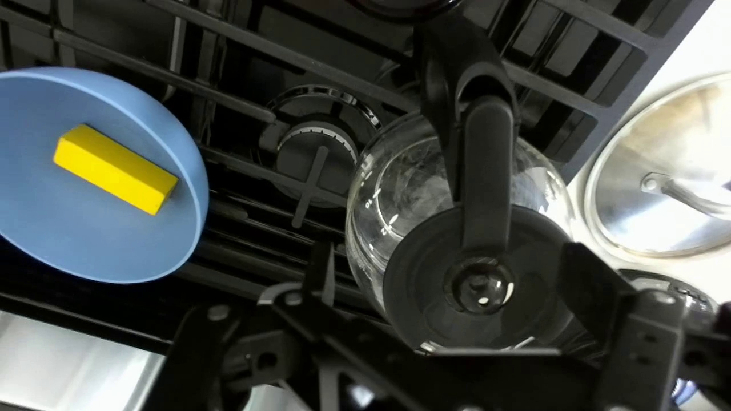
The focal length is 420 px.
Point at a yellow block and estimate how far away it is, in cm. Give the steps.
Pixel: (114, 168)
Edges: (102, 188), (125, 148)
Apparent size = sqrt((125 - 102)^2 + (188 - 148)^2) = 46 px
Actual size ≈ 3.6 cm
Depth = focal length * actual size / apparent size = 420 * 3.6 / 46 = 32.9 cm
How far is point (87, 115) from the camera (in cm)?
32.4
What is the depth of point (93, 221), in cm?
35.4
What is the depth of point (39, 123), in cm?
31.4
